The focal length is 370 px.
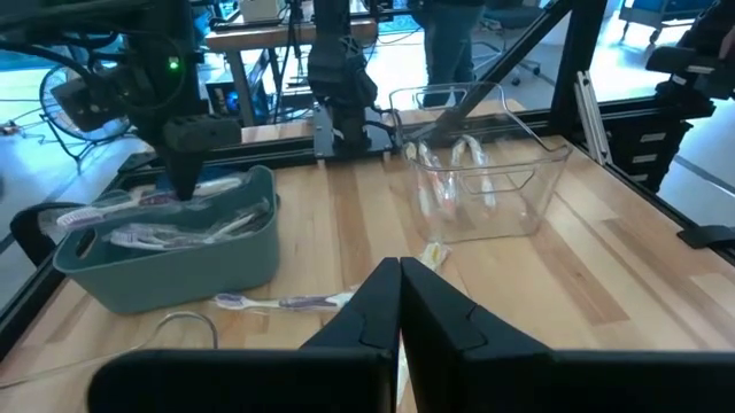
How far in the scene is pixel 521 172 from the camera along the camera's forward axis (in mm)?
381

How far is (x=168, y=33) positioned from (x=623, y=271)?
1.598ft

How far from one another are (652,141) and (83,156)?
340.7 centimetres

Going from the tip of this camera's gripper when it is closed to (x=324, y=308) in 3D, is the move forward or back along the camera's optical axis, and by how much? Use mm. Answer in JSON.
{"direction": "forward", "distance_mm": 256}

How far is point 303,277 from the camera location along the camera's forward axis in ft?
1.335

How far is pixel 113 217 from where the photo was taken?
425 mm

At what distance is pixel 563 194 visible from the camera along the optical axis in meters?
0.500

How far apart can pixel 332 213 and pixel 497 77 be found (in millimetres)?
334

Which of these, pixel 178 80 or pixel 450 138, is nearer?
pixel 178 80

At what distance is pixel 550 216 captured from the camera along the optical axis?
1.522 ft

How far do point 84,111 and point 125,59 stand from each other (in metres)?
0.055

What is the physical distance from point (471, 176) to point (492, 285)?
4.47 inches

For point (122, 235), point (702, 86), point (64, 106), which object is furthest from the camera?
point (702, 86)

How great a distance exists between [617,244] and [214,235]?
0.453 meters

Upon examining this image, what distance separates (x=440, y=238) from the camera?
0.436m

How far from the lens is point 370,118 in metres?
0.629

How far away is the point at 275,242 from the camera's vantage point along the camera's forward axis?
1.256 feet

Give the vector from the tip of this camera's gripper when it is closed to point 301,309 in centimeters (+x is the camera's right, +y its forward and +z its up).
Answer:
(-7.8, 25.9, -8.0)

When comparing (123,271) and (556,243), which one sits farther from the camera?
(556,243)

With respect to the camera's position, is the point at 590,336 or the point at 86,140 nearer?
the point at 590,336

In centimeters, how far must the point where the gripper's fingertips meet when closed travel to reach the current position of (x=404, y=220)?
36.8

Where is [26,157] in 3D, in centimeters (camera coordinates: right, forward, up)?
(-267.8, 287.1, 40.7)

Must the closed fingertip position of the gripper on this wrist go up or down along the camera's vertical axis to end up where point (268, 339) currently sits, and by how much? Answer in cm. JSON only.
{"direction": "down", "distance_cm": 10.1}

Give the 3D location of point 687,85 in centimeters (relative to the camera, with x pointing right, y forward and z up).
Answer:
(54.8, 63.5, 21.5)

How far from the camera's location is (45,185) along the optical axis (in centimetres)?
250.1

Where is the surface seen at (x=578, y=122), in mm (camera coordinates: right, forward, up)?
(341, 605, 144)

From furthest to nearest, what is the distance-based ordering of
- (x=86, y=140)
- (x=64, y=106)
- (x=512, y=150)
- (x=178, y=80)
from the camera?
(x=86, y=140), (x=512, y=150), (x=178, y=80), (x=64, y=106)
